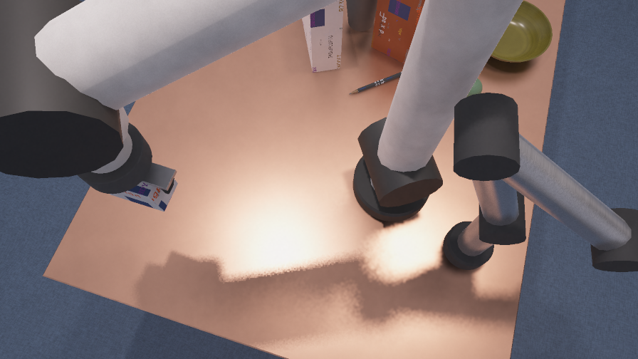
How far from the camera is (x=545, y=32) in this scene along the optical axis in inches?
36.25

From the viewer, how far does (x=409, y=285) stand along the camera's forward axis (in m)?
0.769

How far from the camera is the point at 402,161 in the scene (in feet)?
2.130

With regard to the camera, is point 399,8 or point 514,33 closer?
point 399,8

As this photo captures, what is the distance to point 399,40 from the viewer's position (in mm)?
882

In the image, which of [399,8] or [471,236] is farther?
[399,8]

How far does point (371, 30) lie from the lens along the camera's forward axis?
37.96 inches

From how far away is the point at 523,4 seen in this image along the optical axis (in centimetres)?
94.2

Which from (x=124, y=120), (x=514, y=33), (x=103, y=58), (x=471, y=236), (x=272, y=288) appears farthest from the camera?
(x=514, y=33)

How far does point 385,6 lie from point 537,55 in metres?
0.313

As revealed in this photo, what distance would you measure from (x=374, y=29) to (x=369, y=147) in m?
0.299

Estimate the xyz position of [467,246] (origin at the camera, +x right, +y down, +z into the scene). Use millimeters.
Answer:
(229, 104, 724)

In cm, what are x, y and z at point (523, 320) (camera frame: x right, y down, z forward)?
(58.4, 40.5, 134.1)

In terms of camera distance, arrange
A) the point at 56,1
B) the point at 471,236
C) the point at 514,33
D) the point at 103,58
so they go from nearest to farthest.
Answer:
the point at 103,58 < the point at 56,1 < the point at 471,236 < the point at 514,33

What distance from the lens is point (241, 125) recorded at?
34.82 inches

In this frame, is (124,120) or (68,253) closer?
(124,120)

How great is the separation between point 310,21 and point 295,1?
1.648 feet

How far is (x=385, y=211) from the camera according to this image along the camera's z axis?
78.1cm

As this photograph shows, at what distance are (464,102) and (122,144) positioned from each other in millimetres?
303

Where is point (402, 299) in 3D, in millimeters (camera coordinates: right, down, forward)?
(136, 195, 761)

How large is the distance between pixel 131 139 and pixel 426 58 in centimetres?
31.0

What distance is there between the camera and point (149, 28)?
313 mm

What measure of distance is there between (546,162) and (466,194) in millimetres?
379
